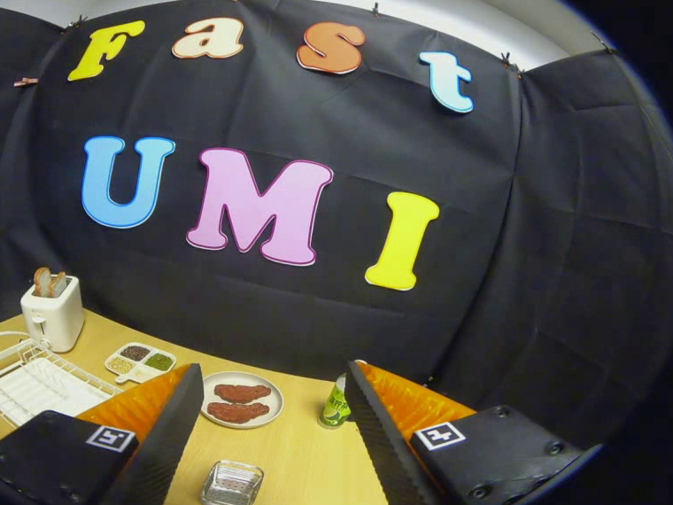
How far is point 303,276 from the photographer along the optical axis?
760 millimetres

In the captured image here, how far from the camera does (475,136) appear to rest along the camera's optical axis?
768mm

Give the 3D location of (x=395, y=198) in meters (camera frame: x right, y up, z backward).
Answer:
(0.163, 0.163, -0.764)

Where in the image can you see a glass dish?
(232, 486)

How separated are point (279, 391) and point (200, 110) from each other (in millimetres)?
832

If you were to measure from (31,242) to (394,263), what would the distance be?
4.065 feet

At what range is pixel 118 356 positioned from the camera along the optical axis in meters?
0.509

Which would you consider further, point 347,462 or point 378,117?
point 378,117

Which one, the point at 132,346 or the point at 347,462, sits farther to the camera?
the point at 132,346

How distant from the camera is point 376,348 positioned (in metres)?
0.837

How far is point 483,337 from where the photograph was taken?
0.850 m

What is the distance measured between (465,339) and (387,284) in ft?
1.285

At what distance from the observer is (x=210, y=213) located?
689mm

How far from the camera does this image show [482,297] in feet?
2.881

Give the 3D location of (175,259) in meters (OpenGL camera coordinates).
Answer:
(-0.431, -0.021, -0.699)

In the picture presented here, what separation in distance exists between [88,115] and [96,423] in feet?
3.313

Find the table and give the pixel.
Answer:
(316,488)

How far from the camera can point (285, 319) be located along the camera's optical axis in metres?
0.771

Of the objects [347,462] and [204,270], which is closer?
[347,462]
